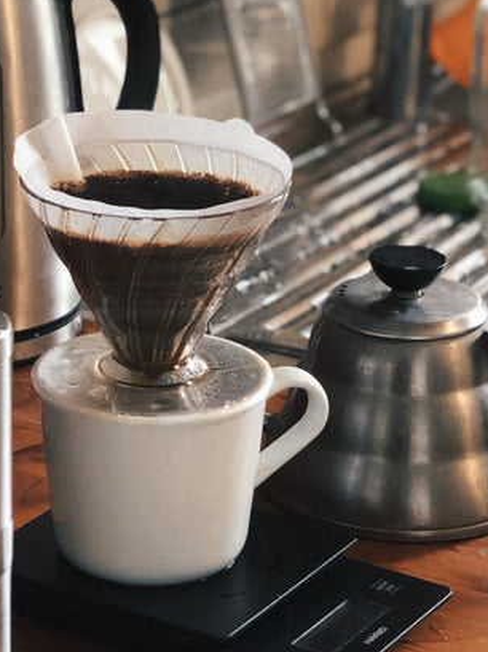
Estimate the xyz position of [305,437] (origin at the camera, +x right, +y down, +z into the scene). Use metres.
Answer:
(0.03, 0.06, 1.06)

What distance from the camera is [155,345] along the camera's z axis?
3.17ft

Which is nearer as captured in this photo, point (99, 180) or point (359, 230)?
point (99, 180)

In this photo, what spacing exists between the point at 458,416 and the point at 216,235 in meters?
0.27

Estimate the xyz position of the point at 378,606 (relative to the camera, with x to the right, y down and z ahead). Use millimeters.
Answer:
(69, 144, 1020)

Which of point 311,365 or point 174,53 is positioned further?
point 174,53

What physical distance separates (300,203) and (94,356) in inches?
31.3

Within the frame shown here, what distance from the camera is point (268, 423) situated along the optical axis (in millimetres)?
1193

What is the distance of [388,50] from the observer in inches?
80.0

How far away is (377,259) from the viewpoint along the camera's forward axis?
115 centimetres

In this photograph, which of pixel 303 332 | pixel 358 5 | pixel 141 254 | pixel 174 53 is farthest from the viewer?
pixel 358 5

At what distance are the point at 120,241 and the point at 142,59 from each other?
43cm

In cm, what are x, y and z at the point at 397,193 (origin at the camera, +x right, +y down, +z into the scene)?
(14, -12, 183)

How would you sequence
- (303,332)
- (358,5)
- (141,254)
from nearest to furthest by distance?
(141,254) → (303,332) → (358,5)

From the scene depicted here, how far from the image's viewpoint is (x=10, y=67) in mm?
1228

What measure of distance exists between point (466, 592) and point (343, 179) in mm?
850

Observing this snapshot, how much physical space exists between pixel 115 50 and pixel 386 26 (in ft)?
1.59

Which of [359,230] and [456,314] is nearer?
[456,314]

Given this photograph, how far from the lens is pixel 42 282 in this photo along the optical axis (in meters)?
1.29

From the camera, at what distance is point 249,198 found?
0.94 m

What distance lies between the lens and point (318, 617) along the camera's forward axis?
1008 mm

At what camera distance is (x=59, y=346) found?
1.03m

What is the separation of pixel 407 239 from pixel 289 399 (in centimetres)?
57
